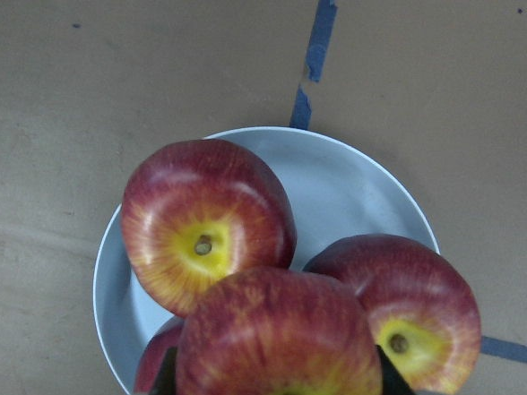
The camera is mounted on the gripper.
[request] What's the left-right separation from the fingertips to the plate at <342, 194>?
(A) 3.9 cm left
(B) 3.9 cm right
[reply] B
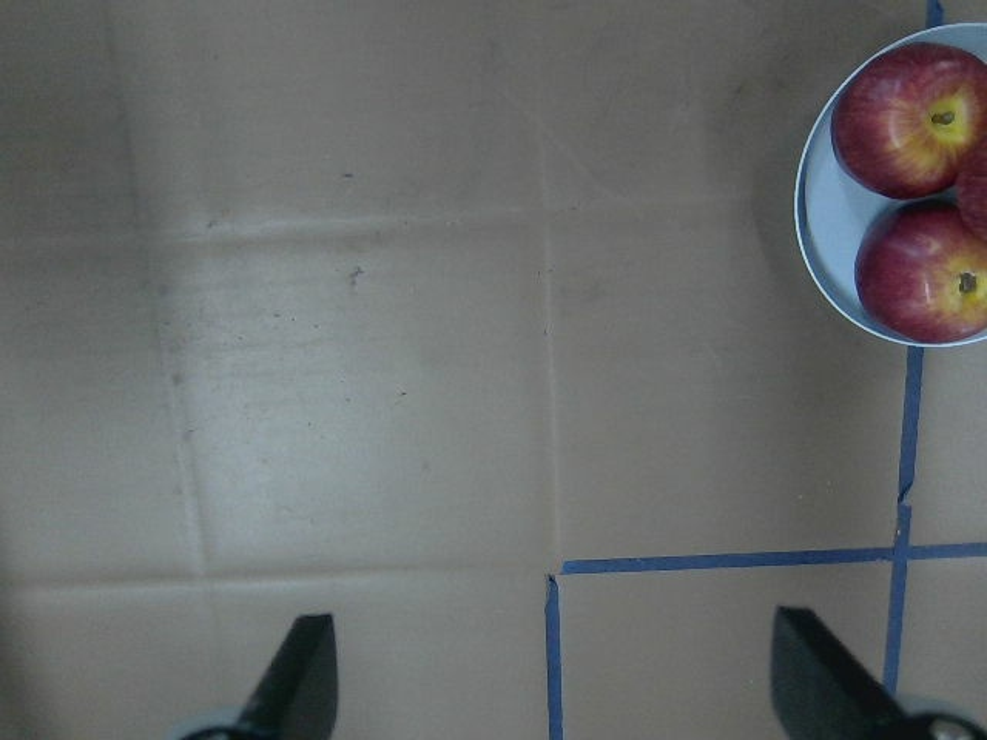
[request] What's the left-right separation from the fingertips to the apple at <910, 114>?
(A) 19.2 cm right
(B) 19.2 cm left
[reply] A
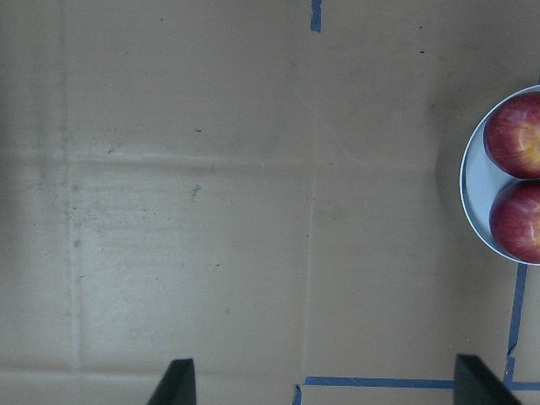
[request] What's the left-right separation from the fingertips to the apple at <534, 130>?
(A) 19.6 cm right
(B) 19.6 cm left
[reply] A
